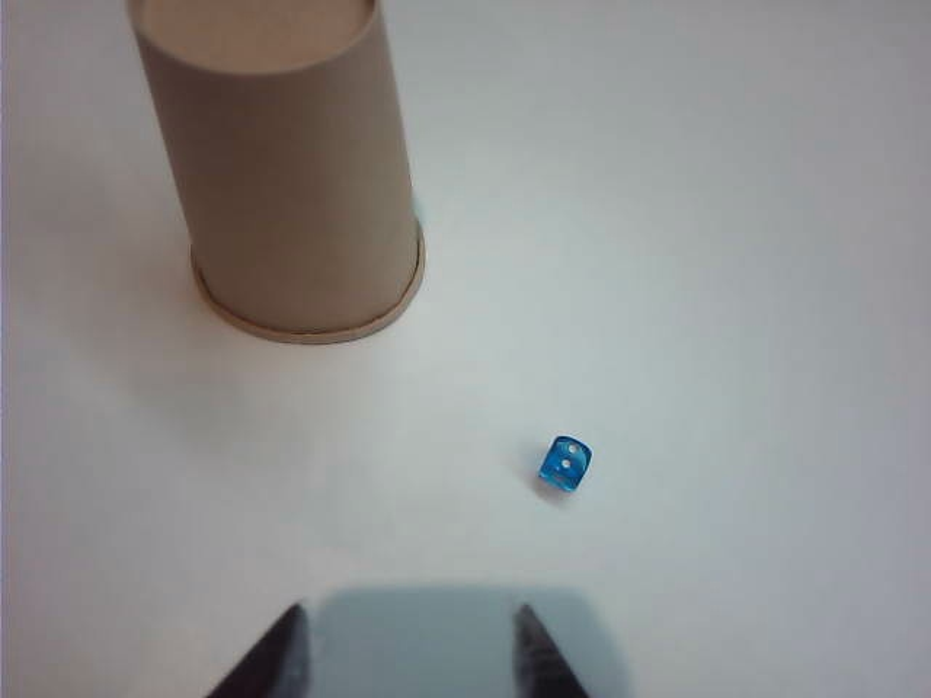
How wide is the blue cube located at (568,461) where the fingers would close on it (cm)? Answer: 1.1
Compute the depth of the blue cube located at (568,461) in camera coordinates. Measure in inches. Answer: 7.3
